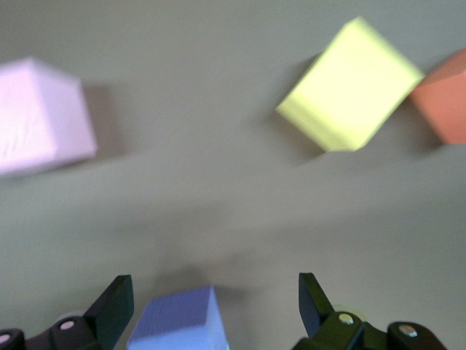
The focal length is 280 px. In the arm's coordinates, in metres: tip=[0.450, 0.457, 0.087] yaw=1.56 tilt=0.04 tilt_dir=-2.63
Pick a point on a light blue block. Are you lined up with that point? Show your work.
Light blue block: at (182, 321)
Spot straight below the gripper: (223, 234)
Gap right in the picture ≈ -0.028 m
Gap up in the picture ≈ -0.048 m
Picture right, in the arm's axes = (cos(yaw), sin(yaw)) = (cos(1.56), sin(1.56)) = (0.011, 1.000)
Picture up, in the arm's axes = (-sin(yaw), cos(yaw)) = (-1.000, 0.011)
Move = gap right · picture right + gap up · picture up = -0.028 · (0.011, 1.000) + (-0.048) · (-1.000, 0.011) = (0.048, -0.029) m
Target = tip + move = (0.450, 0.457) + (0.048, -0.029) = (0.498, 0.428) m
Length of the move = √(0.048² + (-0.029)²) = 0.056 m
Lined up (within 0.02 m)? 0.056 ≥ 0.02, so no
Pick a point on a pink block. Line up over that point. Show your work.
Pink block: at (46, 127)
Spot straight below the gripper: (223, 234)
Gap right in the picture ≈ -0.116 m
Gap up in the picture ≈ 0.092 m
Picture right, in the arm's axes = (cos(yaw), sin(yaw)) = (cos(1.56), sin(1.56)) = (0.011, 1.000)
Picture up, in the arm's axes = (-sin(yaw), cos(yaw)) = (-1.000, 0.011)
Move = gap right · picture right + gap up · picture up = -0.116 · (0.011, 1.000) + 0.092 · (-1.000, 0.011) = (-0.093, -0.115) m
Target = tip + move = (0.450, 0.457) + (-0.093, -0.115) = (0.357, 0.342) m
Length of the move = √((-0.093)² + (-0.115)²) = 0.148 m
Lined up before moving (within 0.02 m)? 0.148 ≥ 0.02, so no
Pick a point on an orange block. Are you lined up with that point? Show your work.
Orange block: at (439, 96)
Spot straight below the gripper: (223, 234)
Gap right in the picture ≈ 0.169 m
Gap up in the picture ≈ 0.116 m
Picture right, in the arm's axes = (cos(yaw), sin(yaw)) = (cos(1.56), sin(1.56)) = (0.011, 1.000)
Picture up, in the arm's axes = (-sin(yaw), cos(yaw)) = (-1.000, 0.011)
Move = gap right · picture right + gap up · picture up = 0.169 · (0.011, 1.000) + 0.116 · (-1.000, 0.011) = (-0.114, 0.170) m
Target = tip + move = (0.450, 0.457) + (-0.114, 0.170) = (0.336, 0.627) m
Length of the move = √((-0.114)² + 0.170²) = 0.205 m
Lined up (within 0.02 m)? 0.205 ≥ 0.02, so no
